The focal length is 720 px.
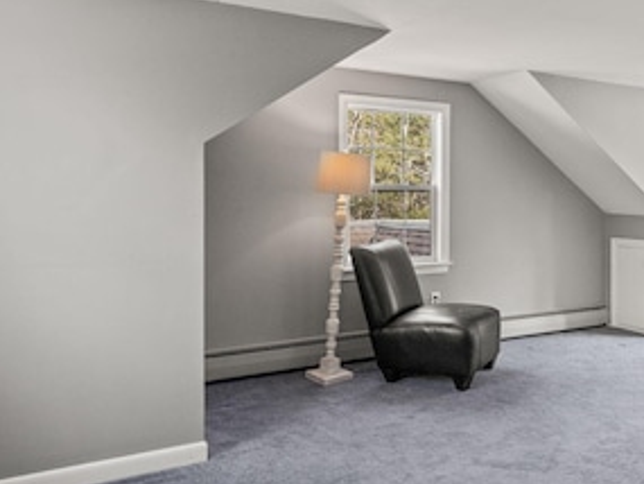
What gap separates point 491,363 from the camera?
494 cm

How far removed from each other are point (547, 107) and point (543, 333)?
2036 millimetres

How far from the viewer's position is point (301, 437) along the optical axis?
12.4 ft

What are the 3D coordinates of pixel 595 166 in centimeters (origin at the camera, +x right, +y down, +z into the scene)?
(231, -64, 580)

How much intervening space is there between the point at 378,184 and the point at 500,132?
1.24 meters

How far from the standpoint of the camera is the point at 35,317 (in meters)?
3.26

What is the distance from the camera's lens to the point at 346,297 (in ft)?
17.7

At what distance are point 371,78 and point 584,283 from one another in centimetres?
280

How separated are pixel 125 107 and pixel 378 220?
2610 millimetres

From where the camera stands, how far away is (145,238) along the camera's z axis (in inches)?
135

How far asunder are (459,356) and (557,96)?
213 cm

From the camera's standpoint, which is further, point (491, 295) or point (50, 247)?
point (491, 295)

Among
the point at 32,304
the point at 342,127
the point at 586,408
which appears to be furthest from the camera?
the point at 342,127

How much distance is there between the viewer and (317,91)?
5.17 metres

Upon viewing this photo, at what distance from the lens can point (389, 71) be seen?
5336 mm

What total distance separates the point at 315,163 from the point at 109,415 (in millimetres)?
2379

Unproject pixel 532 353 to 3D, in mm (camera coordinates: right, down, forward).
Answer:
(1637, 868, 5452)

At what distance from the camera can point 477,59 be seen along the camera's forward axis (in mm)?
4748

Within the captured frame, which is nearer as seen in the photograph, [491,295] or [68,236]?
[68,236]

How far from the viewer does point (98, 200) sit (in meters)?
3.34

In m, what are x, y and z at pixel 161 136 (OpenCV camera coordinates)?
(-0.70, -0.48, 3.42)

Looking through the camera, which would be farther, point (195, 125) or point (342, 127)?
point (342, 127)

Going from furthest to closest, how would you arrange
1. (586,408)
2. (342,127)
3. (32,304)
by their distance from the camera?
(342,127) → (586,408) → (32,304)
